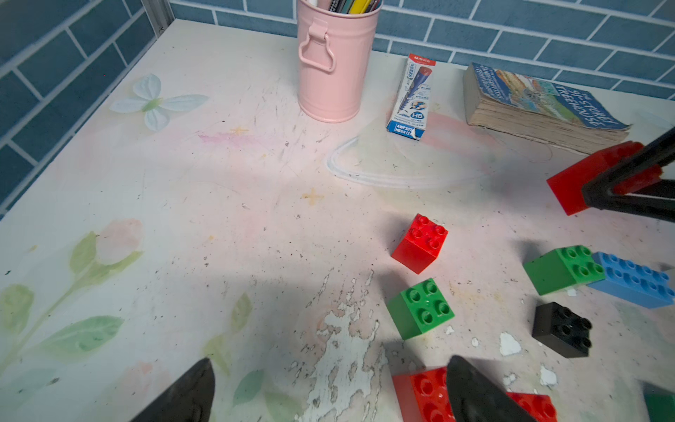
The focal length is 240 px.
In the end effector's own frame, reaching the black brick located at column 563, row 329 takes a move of 0.204 m to the right, 0.080 m down and 0.083 m forward.
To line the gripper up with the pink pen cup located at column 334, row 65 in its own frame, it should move 0.006 m to the right and 0.118 m up.
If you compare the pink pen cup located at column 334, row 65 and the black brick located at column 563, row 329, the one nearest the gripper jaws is the black brick.
